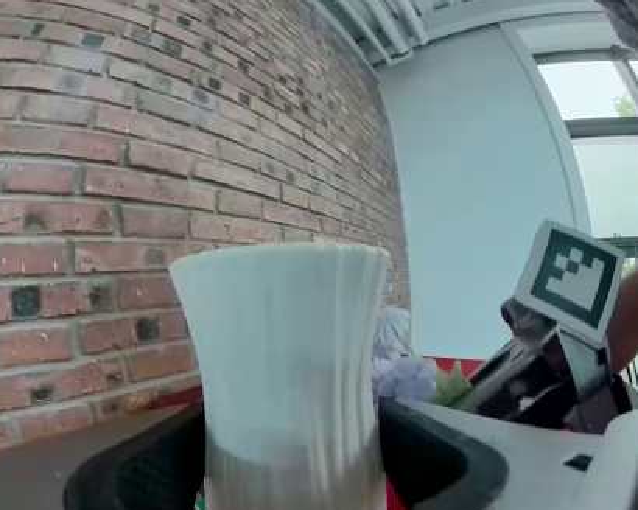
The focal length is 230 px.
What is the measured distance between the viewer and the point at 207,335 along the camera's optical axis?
5.8 centimetres

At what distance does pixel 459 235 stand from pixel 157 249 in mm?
1573

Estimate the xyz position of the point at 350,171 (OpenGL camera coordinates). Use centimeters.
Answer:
(13.3, 34.2, -96.4)

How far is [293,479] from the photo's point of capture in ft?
0.16

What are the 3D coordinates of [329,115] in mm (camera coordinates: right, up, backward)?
(48, 548, -883)

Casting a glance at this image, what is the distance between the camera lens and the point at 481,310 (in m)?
1.30

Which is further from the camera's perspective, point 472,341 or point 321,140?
point 472,341

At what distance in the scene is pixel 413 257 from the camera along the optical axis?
154.4cm

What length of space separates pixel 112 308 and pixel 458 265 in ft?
5.37

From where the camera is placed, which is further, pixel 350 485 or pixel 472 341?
pixel 472 341

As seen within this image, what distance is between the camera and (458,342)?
134.9 cm

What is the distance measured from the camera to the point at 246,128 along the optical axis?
52.8 cm

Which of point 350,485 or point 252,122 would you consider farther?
point 252,122

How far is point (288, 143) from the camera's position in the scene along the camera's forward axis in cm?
65.1

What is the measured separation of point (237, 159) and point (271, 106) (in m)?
0.24

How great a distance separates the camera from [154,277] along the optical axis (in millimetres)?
321

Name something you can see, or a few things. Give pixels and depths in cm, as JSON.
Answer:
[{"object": "vase", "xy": [287, 440], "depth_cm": 5.2}]

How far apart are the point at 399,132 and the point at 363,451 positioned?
1909 mm
